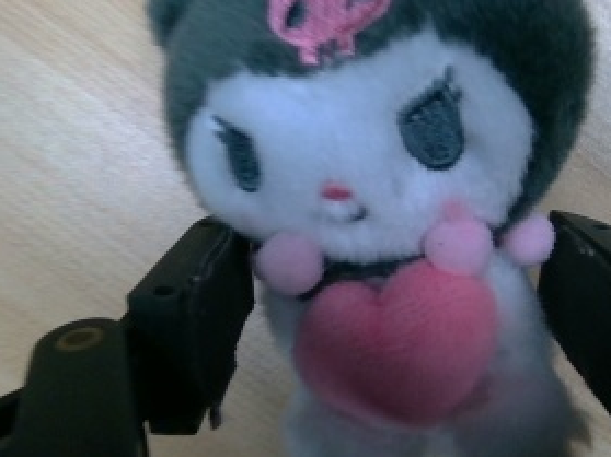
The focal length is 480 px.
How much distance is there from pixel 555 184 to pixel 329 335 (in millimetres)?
76

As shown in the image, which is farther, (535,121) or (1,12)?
(1,12)

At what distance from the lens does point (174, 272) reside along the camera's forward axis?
0.242ft

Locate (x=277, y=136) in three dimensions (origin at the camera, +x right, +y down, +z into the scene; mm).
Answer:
(-3, -12, 61)

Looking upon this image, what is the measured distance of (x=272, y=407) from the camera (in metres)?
0.129

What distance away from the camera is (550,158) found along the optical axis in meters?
0.061

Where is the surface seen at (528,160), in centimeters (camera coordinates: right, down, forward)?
(2.9, -0.9, 5.8)

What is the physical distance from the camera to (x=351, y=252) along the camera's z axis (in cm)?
6.5

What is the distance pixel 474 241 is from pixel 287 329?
3.1 centimetres

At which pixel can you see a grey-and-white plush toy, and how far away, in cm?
(364,149), 5.8 cm

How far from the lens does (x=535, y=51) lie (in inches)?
2.26

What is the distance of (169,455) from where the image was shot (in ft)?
0.452

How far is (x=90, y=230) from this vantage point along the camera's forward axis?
0.423ft

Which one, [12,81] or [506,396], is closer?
[506,396]

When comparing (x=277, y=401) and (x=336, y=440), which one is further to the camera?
(x=277, y=401)

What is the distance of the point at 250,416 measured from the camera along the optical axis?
0.131 meters

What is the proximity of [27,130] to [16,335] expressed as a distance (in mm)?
56

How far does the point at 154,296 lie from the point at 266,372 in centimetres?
6.7
